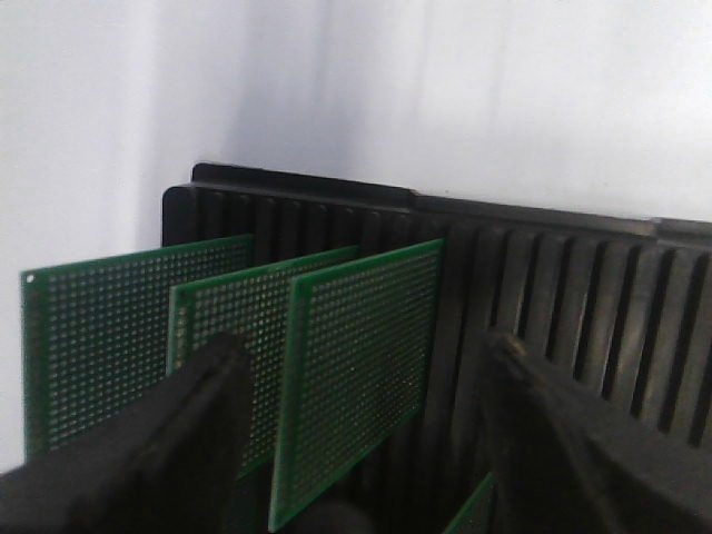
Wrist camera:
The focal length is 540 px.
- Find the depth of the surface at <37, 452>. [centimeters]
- approx. 14 cm
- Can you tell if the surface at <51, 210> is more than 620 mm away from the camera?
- no
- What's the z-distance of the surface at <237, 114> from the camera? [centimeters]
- approx. 23 cm
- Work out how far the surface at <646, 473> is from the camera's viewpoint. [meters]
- approx. 0.07 m
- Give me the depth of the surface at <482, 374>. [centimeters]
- approx. 12 cm
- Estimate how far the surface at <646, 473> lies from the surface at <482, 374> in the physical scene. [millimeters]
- approx. 49 mm
